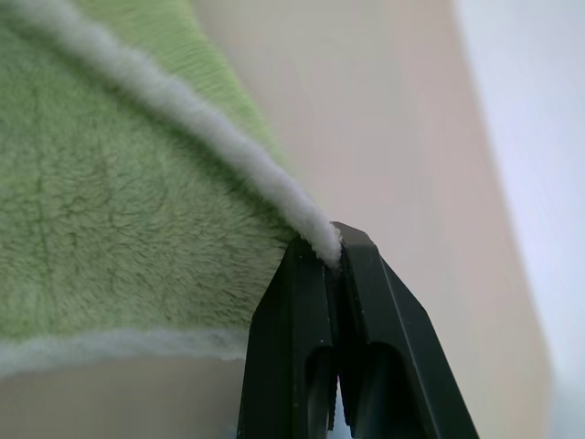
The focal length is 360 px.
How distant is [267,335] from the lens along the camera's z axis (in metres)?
0.063

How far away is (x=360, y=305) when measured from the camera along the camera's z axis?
0.064 m

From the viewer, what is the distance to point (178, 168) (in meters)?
0.082

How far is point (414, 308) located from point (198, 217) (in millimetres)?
50

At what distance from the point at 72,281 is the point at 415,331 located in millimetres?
69

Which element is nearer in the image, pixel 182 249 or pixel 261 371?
pixel 261 371

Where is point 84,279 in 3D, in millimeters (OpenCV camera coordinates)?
(-43, 13, 76)

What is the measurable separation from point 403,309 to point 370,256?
12 millimetres

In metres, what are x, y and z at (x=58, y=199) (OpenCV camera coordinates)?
(-0.047, -0.004, 0.074)

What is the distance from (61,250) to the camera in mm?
74

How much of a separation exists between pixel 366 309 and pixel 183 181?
4.9 centimetres

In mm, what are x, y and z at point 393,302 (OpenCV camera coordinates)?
(19, 15, 66)

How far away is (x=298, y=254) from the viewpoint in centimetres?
7.5

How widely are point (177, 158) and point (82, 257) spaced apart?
29 mm

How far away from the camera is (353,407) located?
66 mm

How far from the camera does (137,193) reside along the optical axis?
0.079m

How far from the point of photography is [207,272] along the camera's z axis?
3.34 inches

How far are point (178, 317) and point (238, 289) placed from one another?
15mm

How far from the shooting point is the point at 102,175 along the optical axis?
0.077 metres

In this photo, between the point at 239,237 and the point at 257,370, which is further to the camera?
the point at 239,237
